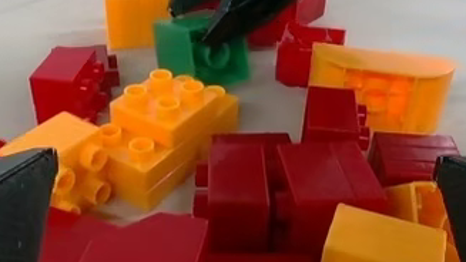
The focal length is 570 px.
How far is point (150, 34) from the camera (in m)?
0.308
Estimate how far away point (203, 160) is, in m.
0.225
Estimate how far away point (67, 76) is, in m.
0.227
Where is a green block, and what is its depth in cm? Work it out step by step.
Position in the image: (223, 66)
Opposite edges: (157, 53), (245, 45)
Size in pixels = √((245 − 157)² + (53 − 45)²) = 88 px
True size ≈ 4.3 cm
Depth = focal length × true size ÷ size in pixels = 570 × 4.3 ÷ 88 = 27.9 cm
